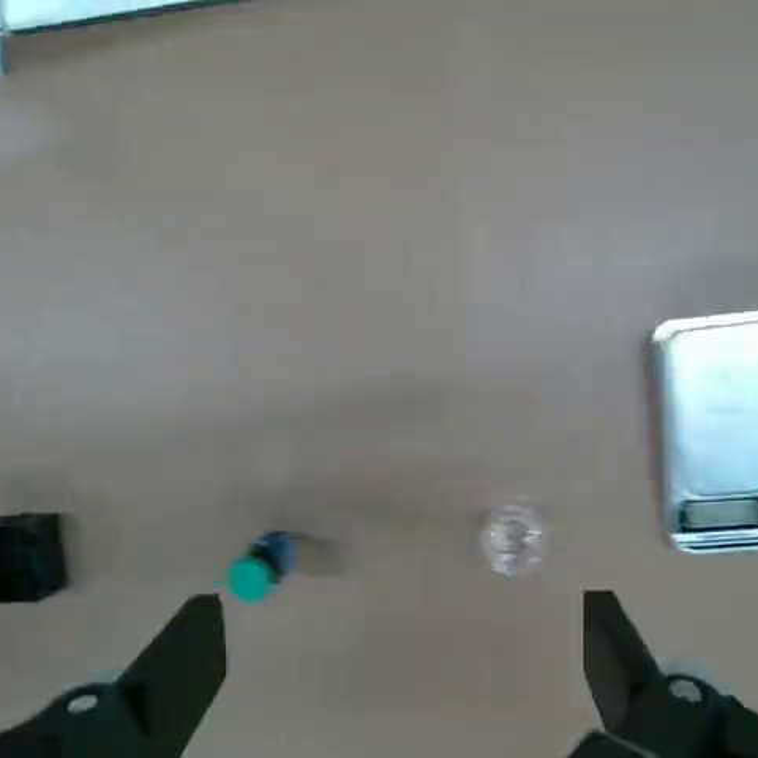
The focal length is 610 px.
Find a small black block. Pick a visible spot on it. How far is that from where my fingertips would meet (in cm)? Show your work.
Where the fingertips would meet: pixel (409, 596), depth: about 15.6 cm
Small black block: pixel (18, 556), depth: about 57.3 cm
Ahead = object depth - fingertip depth = 57.3 - 15.6 = 41.7 cm
Right of the fingertips: about -39.3 cm
Down from the fingertips: about 11.1 cm
Distance = sqrt(ahead^2 + right^2 + down^2) = sqrt(41.7^2 + (-39.3)^2 + 11.1^2) = 58.4 cm
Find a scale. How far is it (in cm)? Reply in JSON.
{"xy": [754, 386], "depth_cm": 49.9}
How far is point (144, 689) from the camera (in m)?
0.106
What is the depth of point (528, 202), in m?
0.532
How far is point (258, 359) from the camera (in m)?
0.567
